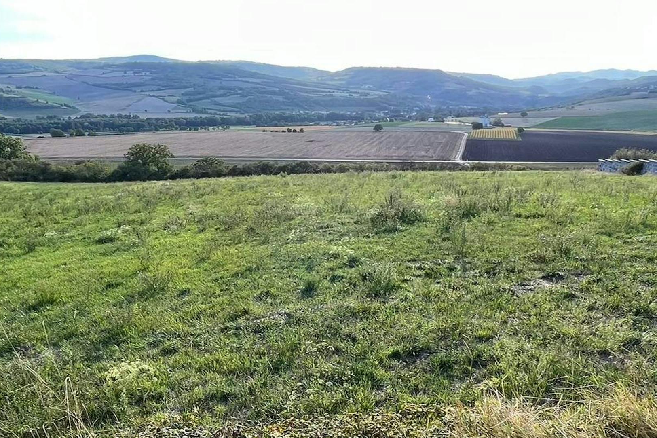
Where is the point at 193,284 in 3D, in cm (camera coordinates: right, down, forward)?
(-289, 149, 1185)

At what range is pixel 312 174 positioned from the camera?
39393 millimetres

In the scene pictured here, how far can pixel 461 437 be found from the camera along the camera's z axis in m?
5.35

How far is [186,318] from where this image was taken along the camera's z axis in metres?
9.86

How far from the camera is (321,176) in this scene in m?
34.4

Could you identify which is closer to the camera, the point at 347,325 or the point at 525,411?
the point at 525,411

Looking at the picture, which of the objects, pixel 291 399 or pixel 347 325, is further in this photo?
pixel 347 325

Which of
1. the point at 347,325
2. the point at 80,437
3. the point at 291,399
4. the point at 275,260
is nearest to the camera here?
the point at 80,437

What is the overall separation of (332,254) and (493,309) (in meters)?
5.03

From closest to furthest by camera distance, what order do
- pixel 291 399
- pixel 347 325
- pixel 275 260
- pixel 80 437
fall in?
1. pixel 80 437
2. pixel 291 399
3. pixel 347 325
4. pixel 275 260

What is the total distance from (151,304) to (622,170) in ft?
156

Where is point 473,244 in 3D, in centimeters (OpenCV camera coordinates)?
(340, 78, 1398)

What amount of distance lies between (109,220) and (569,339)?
17.1m

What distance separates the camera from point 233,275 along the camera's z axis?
41.1 feet

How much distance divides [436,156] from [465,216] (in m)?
56.8

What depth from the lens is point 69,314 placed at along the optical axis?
10392mm

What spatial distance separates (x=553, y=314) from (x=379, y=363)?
334 cm

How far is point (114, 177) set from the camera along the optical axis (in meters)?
51.6

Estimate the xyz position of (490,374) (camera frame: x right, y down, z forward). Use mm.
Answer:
(2086, 2083, 7344)

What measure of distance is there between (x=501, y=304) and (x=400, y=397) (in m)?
3.82

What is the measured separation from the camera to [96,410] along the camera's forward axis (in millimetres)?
6550

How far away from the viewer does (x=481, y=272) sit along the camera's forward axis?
11898mm

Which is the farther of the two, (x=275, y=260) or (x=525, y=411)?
(x=275, y=260)
